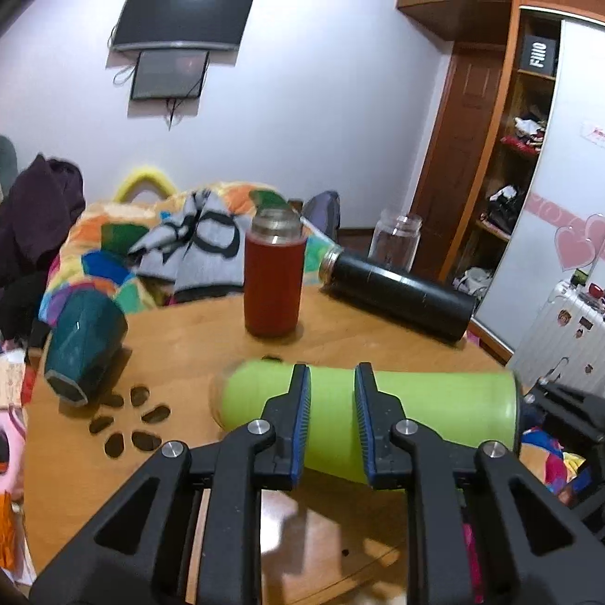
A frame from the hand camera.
### Rotate this picture by 180°. Which side is the red bottle at [271, 288] on relative to the long black bottle at [399, 298], left or right?
[1] left
[2] right
2

### In the camera image, which way does the gripper travel when it goes straight from the red bottle at [271, 288] over to the long black bottle at [399, 298]: left or right?
[1] right
[2] left
1

### If the camera's far clipping plane were pulled steadily inward, which of the green cup at [427, 405] or the long black bottle at [399, 298] would get clipped first?
[1] the long black bottle
[2] the green cup
1

### Reading the image from its top edge downward, does the red bottle at [271, 288] come after the green cup at [427, 405]?
[1] no
[2] yes
1

### If the true camera distance of the green cup at [427, 405] were mistakenly recorded as the distance of the long black bottle at [399, 298], would the recorded value for the long black bottle at [399, 298] be too high or too low?
[1] too low
[2] too high
1

### If this photo were placed immediately to the left of another photo, would the white suitcase at [571, 335] be closer to the join than to this photo's outer edge?
[1] no
[2] yes
2

